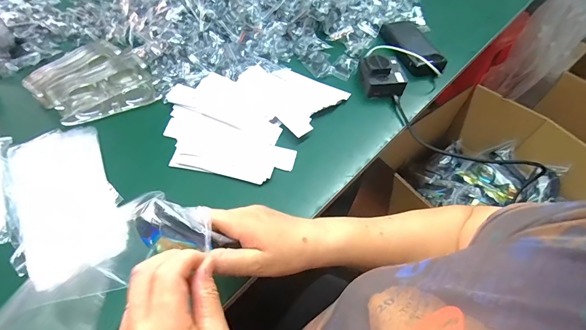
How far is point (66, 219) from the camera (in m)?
0.427
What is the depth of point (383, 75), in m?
0.566
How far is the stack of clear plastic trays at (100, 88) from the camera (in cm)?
54.5
